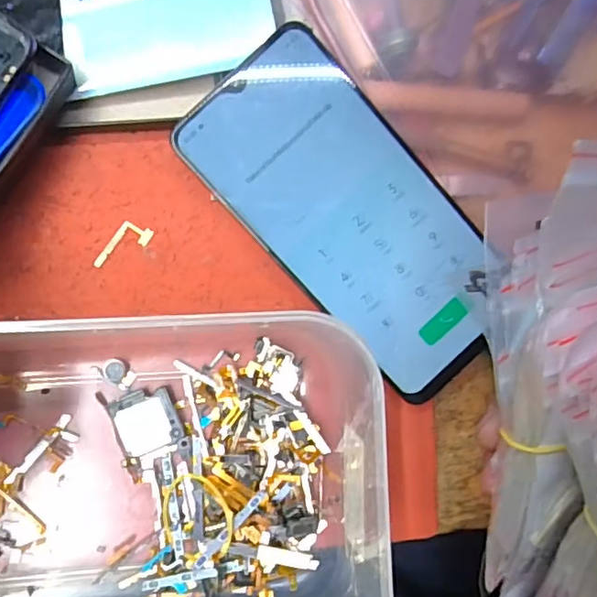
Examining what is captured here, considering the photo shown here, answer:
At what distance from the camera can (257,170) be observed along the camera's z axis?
0.730 ft

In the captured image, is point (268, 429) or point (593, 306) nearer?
point (593, 306)

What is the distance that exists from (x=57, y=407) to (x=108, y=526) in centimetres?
5.3

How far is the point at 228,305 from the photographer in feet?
0.79

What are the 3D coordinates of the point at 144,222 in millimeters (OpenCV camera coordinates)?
(-65, -32, 235)

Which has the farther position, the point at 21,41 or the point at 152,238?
the point at 152,238

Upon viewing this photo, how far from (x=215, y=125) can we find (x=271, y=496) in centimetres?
15.4

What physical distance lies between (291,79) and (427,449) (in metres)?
0.17

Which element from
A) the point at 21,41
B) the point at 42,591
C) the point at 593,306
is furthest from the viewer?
the point at 42,591

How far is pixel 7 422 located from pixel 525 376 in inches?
7.73

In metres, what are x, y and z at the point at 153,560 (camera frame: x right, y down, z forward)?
(-0.060, 0.108, 0.228)

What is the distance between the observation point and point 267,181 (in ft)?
0.73

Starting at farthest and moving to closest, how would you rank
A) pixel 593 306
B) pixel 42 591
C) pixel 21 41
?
1. pixel 42 591
2. pixel 21 41
3. pixel 593 306

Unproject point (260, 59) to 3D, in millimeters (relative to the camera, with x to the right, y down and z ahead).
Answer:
(-15, -93, 218)

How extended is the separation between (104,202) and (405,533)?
196 mm

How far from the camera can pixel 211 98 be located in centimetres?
21.8

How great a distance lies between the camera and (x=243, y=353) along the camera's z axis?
0.776ft

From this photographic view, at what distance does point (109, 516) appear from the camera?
0.23 m

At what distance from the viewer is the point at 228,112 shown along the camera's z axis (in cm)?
21.8

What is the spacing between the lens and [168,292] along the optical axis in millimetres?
236

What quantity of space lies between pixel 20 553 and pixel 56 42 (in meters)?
0.20

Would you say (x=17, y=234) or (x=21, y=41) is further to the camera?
(x=17, y=234)

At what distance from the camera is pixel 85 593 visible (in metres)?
0.22
